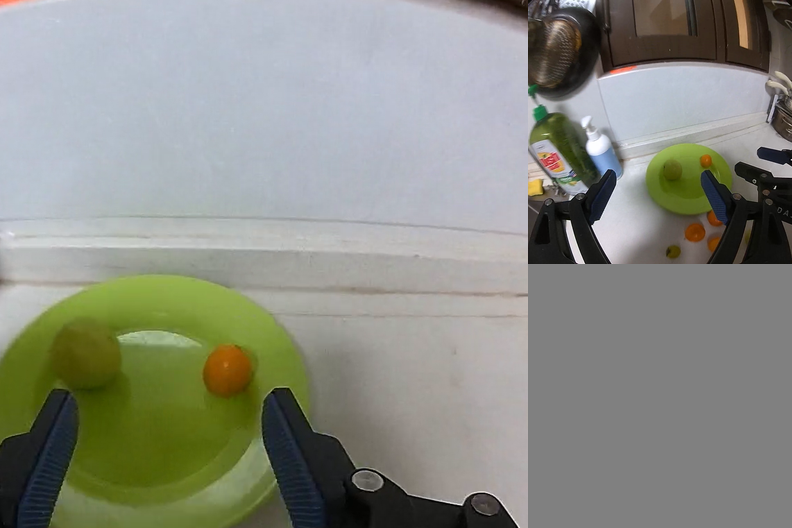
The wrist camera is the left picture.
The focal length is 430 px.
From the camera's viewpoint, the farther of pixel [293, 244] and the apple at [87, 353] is pixel [293, 244].
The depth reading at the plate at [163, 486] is 228 millimeters.
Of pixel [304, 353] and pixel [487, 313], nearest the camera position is pixel [304, 353].
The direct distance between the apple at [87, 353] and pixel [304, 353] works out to 161 millimeters.
